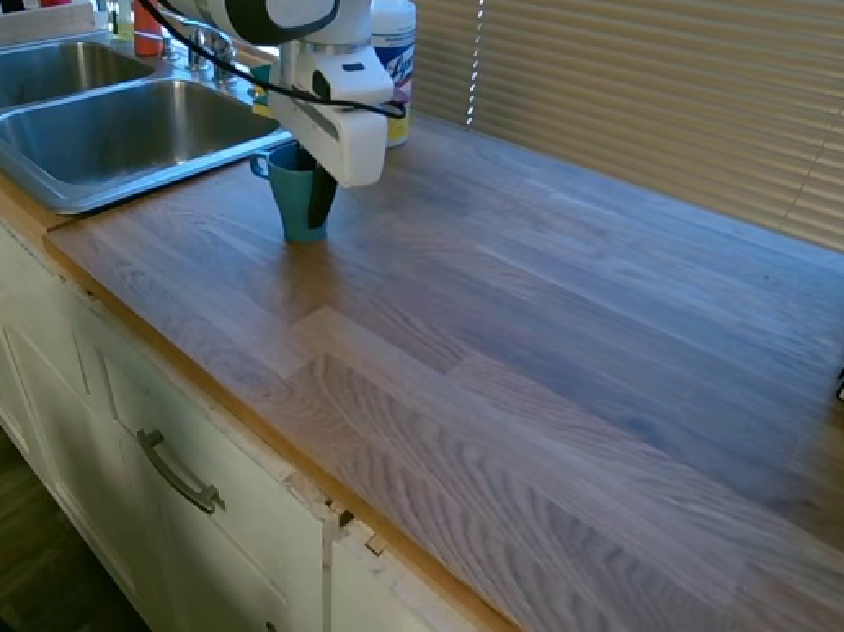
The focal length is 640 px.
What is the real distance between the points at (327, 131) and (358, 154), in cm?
5.1
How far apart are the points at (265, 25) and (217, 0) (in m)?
0.041
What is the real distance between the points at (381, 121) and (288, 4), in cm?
13.9
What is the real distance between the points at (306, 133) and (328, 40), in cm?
11.3
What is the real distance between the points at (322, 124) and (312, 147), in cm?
3.3
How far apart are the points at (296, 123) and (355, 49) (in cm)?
11.9
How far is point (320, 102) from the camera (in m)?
0.598
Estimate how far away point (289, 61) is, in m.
0.605
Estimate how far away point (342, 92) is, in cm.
56.2
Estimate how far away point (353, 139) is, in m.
0.580
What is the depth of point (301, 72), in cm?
59.6
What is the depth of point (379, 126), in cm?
58.9
